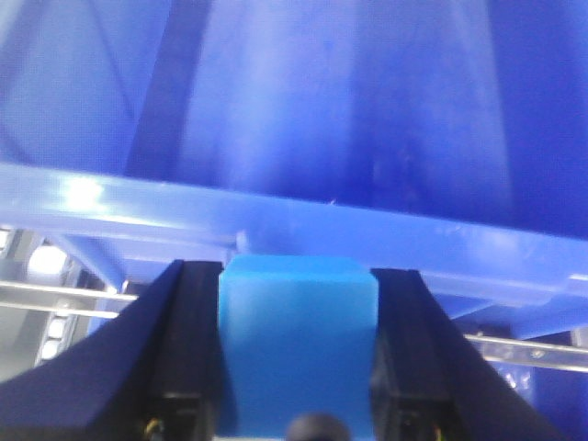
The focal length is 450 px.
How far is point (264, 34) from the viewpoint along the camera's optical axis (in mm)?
417

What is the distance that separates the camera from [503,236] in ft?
0.555

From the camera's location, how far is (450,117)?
1.324 feet

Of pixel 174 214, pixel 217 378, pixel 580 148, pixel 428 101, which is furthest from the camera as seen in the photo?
pixel 428 101

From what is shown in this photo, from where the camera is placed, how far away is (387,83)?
412mm

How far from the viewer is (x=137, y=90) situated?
0.351 metres

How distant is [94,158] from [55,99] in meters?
0.062

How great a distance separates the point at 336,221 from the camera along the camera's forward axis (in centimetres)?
16.3

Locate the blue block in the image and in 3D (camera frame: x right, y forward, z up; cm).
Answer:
(296, 341), at (0.3, 9.4, -3.0)

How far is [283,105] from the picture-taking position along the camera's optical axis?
0.387 metres

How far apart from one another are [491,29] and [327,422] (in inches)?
18.10

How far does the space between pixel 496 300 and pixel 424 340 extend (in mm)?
102

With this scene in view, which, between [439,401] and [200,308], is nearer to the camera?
[439,401]

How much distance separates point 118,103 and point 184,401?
276mm

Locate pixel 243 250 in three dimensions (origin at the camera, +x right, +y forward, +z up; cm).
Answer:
(-1.3, 15.5, -1.8)

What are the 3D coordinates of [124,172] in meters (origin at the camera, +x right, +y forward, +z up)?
(-0.119, 0.341, 0.019)

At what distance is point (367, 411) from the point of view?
0.313ft

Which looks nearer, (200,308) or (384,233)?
(200,308)
